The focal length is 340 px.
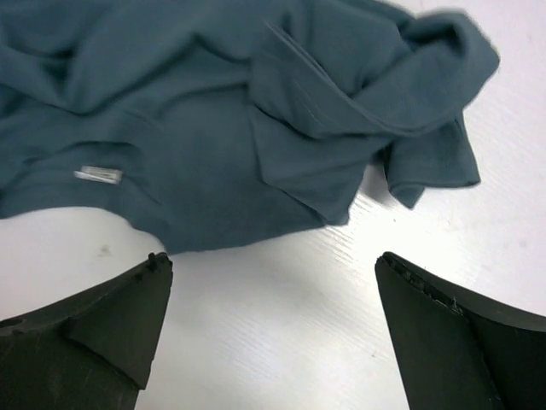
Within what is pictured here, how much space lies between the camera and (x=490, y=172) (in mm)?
260

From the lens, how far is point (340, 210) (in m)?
0.235

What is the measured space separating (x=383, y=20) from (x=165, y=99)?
146mm

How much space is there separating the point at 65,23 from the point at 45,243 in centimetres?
16.7

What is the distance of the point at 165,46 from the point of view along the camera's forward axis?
216mm

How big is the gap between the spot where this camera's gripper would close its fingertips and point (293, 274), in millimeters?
120

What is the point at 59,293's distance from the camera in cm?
26.9

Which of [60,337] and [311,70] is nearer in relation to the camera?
[60,337]

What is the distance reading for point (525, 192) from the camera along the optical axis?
259 millimetres

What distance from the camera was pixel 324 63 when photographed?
20.3 centimetres

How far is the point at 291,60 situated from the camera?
0.651 ft

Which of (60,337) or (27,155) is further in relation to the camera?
(27,155)

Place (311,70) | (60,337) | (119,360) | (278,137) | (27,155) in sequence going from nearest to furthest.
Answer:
(60,337)
(119,360)
(311,70)
(278,137)
(27,155)

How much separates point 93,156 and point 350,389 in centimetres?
27.2

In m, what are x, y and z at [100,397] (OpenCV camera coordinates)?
(-0.047, 0.050, 0.087)

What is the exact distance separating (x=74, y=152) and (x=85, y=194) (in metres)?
0.033

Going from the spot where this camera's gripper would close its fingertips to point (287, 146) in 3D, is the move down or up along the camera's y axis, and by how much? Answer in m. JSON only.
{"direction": "up", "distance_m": 0.064}

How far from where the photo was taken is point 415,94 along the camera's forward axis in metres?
0.192

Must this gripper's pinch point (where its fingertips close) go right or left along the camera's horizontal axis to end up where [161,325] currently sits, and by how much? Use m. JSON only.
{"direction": "left", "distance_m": 0.045}

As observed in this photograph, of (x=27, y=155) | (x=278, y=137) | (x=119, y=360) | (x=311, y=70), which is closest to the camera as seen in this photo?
(x=119, y=360)

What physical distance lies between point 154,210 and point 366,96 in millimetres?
170

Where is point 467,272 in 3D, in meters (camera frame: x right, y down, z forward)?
(0.149, 0.051, 0.261)

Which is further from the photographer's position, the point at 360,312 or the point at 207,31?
the point at 360,312

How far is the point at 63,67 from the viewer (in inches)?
9.11

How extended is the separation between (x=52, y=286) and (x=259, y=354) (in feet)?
0.579

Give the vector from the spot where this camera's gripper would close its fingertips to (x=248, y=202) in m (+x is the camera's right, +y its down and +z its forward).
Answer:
(-0.019, -0.026, 0.096)

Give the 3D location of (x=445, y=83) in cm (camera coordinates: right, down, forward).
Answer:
(9.4, -6.9, 18.6)
